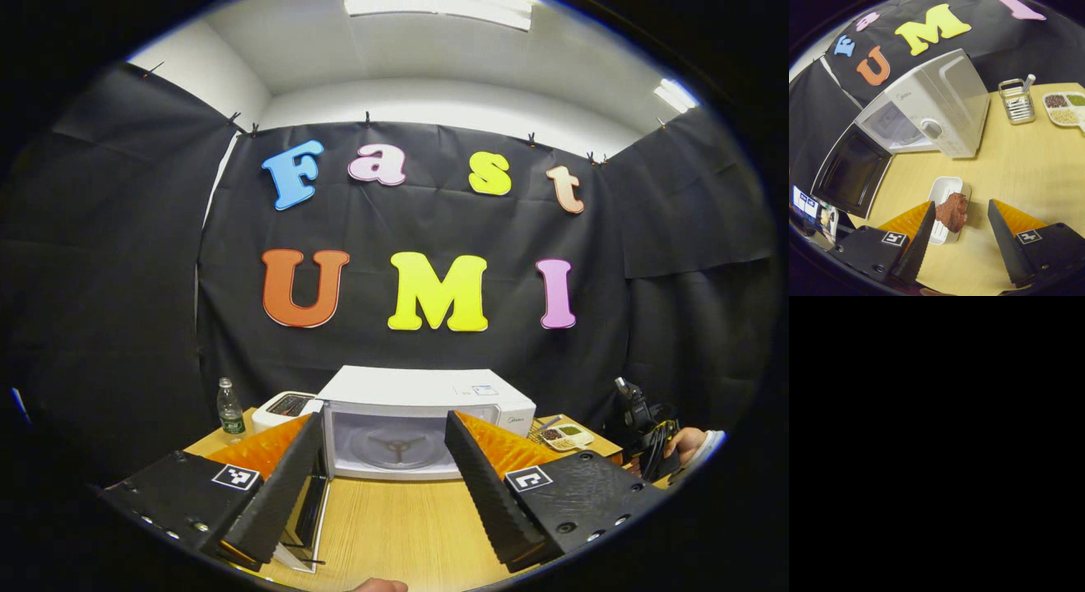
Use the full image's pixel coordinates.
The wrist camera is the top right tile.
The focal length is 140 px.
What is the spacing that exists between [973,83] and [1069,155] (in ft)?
1.043

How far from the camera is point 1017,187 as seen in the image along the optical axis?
19.8 cm

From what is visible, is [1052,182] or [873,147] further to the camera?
[873,147]

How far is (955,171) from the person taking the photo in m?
0.315

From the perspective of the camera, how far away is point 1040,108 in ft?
0.930

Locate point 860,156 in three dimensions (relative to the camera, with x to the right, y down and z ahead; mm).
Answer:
(-314, 38, 472)

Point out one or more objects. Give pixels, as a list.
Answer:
- wire rack (1017, 103)
- divided dish (1071, 108)
- small white tray (946, 193)
- food (952, 212)

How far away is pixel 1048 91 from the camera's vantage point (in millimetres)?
305

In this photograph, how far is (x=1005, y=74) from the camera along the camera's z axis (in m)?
0.436

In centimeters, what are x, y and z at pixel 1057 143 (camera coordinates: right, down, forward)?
(25.7, -1.5, 19.7)

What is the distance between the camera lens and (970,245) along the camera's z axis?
0.559ft

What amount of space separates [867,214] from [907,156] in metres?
0.326

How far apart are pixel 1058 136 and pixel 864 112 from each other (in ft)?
1.721

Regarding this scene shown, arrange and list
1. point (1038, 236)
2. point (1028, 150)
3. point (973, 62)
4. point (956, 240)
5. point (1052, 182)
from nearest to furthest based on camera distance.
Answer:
point (1038, 236)
point (1052, 182)
point (956, 240)
point (1028, 150)
point (973, 62)

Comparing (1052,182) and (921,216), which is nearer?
(921,216)

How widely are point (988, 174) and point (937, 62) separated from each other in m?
0.277

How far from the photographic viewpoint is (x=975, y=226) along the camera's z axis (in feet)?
0.640

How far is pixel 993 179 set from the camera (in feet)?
0.785
